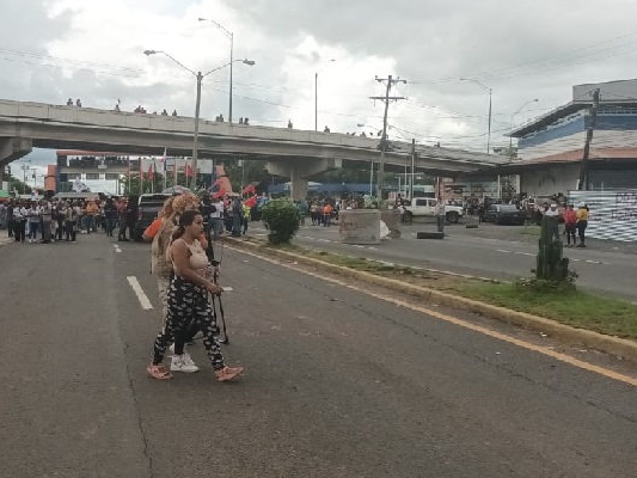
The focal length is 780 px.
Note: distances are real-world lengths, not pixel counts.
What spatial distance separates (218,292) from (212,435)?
5.05ft

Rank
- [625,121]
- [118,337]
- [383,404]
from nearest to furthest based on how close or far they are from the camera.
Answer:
[383,404], [118,337], [625,121]

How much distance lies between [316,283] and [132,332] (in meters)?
5.69

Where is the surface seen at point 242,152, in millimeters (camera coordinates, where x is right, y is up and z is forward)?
(-6250, 7077, 63736)

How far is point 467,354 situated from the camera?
8094mm

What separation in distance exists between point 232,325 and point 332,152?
61.1 meters

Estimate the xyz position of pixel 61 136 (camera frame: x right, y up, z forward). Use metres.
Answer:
(-17.51, 6.96, 52.92)

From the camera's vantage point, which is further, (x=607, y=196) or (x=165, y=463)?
(x=607, y=196)

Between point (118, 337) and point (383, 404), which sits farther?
point (118, 337)

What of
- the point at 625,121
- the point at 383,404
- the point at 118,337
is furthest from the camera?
the point at 625,121

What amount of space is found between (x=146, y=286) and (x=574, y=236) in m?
19.6

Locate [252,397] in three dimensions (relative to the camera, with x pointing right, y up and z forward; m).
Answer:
(-0.54, -1.29, 6.37)

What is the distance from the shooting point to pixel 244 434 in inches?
212

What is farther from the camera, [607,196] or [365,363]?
[607,196]

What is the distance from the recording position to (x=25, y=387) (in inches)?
263

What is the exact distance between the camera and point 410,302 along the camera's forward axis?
39.1ft

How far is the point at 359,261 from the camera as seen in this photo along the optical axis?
57.7ft

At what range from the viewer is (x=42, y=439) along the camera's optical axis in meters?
5.26

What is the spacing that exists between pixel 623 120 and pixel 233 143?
32328 mm

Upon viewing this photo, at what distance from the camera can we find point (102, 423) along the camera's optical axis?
562 centimetres

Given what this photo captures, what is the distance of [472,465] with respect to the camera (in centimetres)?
480

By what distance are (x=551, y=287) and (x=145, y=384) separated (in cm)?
634

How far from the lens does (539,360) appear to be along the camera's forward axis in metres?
7.82
